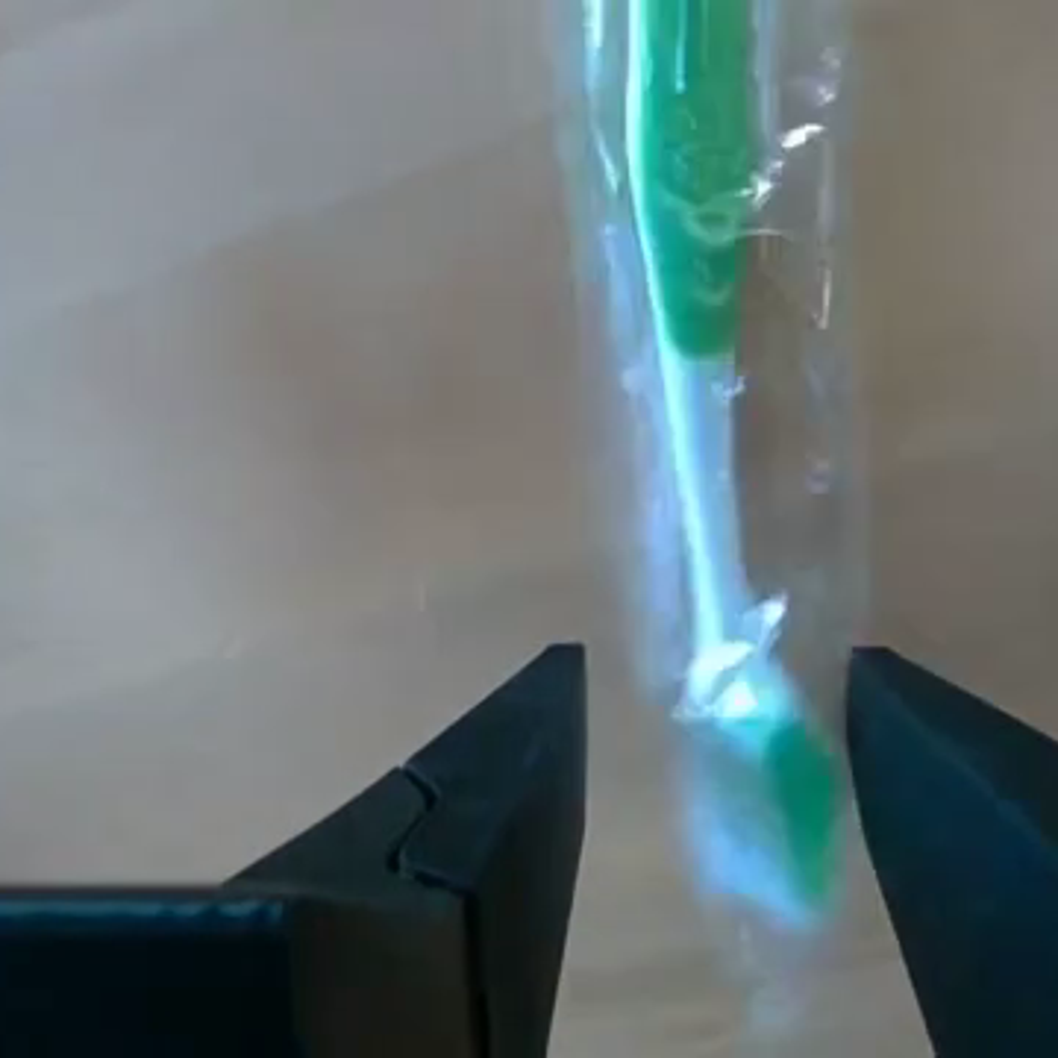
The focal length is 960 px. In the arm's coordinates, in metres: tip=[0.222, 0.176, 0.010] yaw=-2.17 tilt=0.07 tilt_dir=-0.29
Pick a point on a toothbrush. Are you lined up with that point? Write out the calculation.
Toothbrush: pixel (765, 818)
Spot straight below the gripper: (708, 690)
Gap right in the picture ~ 0.008 m
Gap up in the picture ~ -0.019 m
Picture right, in the arm's axes = (cos(yaw), sin(yaw)) = (cos(-2.17), sin(-2.17)) = (-0.564, -0.826)
Picture up, in the arm's axes = (-sin(yaw), cos(yaw)) = (0.826, -0.564)
Move = gap right * picture right + gap up * picture up = 0.008 * (-0.564, -0.826) + (-0.019) * (0.826, -0.564) = (-0.020, 0.004) m
New position = tip + move = (0.222, 0.176) + (-0.020, 0.004) = (0.202, 0.180) m
Length of the move = sqrt((-0.020)**2 + 0.004**2) = 0.02040 m
Lined up (within 0.02 m)? 0.02040 >= 0.02, so no
